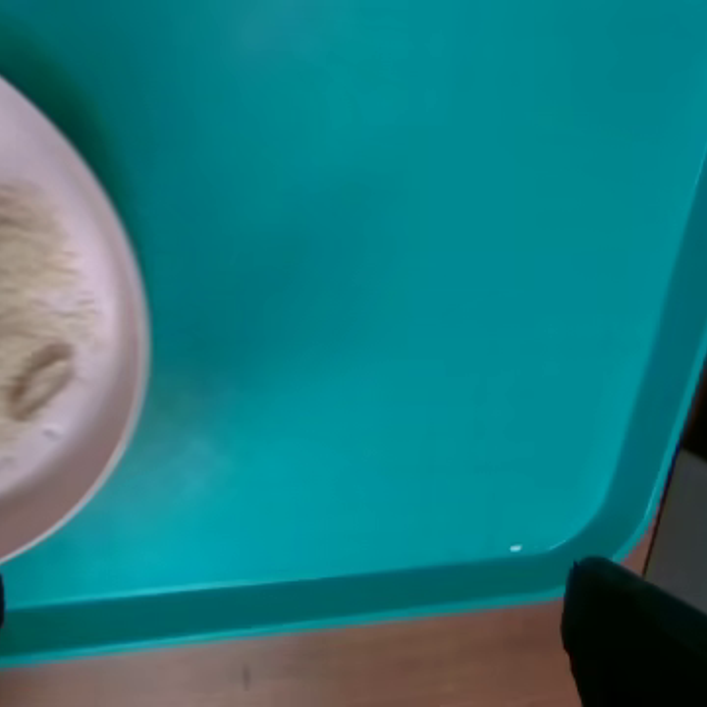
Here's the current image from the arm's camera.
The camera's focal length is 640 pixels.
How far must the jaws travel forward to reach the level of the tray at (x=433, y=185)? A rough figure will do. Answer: Around 0.16 m to go.
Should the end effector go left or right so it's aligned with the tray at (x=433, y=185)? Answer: Hmm, right.
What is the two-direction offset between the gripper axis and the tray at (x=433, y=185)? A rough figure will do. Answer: Move 0.05 m to the right and 0.03 m up.
